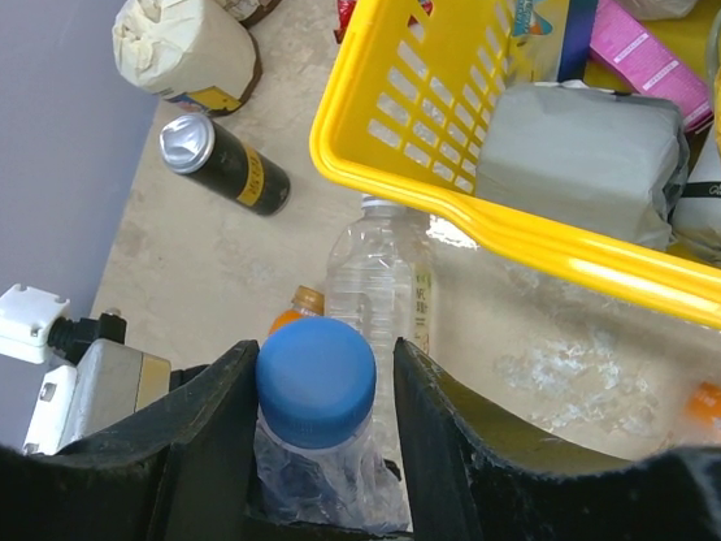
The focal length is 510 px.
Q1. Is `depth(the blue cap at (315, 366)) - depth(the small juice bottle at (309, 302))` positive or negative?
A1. Negative

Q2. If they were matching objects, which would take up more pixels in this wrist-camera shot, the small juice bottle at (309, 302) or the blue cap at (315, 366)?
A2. The blue cap

